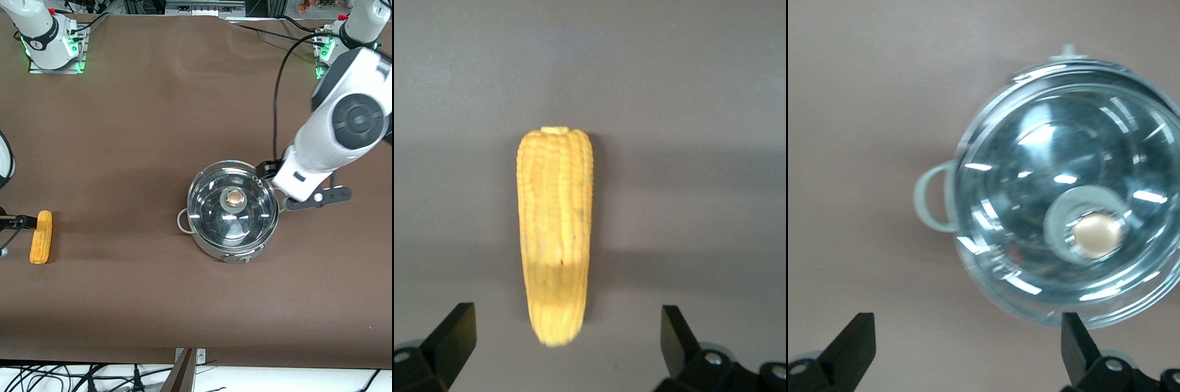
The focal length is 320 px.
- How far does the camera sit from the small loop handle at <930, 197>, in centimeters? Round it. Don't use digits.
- Forty-four centimetres
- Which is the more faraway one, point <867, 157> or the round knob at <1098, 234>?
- Point <867, 157>
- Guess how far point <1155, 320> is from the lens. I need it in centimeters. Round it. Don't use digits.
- Forty-nine centimetres
